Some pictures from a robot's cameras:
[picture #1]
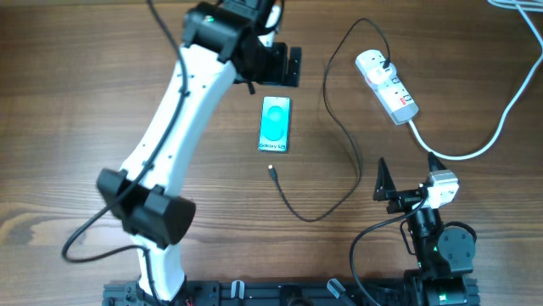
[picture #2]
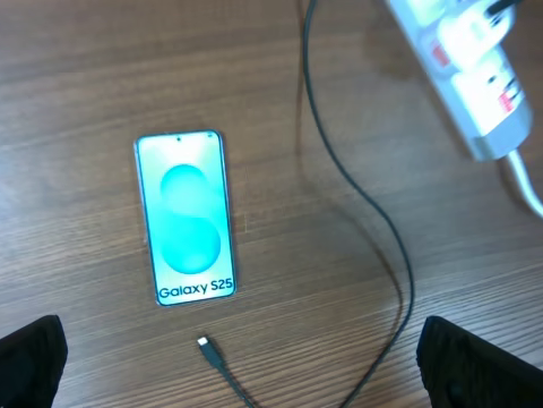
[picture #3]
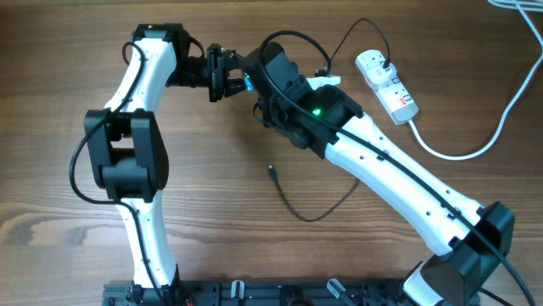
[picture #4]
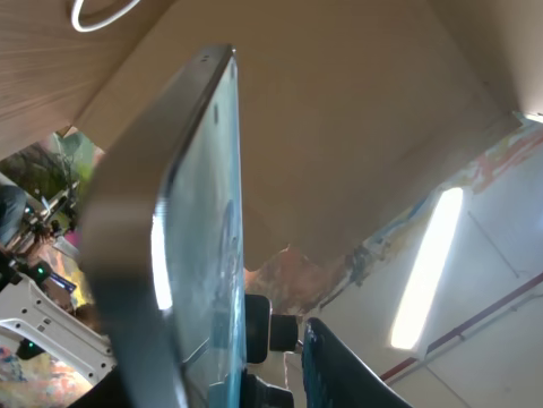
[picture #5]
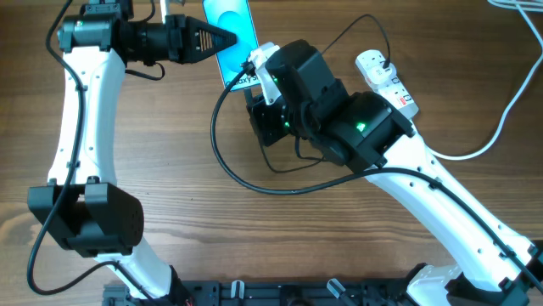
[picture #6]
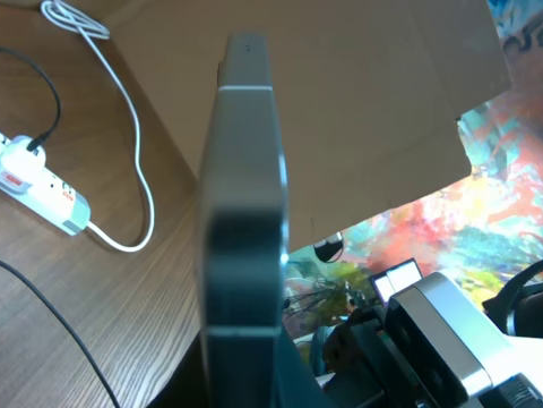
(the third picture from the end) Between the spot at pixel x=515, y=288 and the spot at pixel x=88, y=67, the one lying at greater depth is the spot at pixel x=515, y=288.
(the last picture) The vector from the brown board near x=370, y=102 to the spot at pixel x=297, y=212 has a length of 34.0 cm.
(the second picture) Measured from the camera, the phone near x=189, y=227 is 30.6 cm away.
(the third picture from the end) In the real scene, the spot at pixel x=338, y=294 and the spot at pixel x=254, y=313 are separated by 292.8 cm, point to point.
